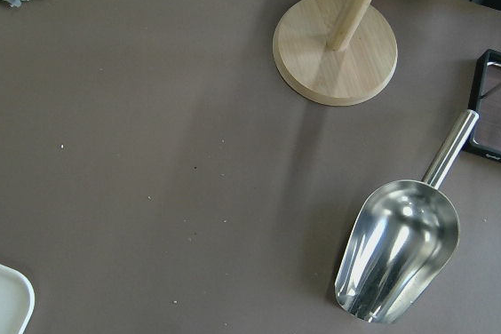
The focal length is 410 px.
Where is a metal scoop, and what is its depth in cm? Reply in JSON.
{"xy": [400, 251], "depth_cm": 41.4}
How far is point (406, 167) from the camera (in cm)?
46.2
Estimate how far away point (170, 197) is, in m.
0.443
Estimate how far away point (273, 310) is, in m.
0.415
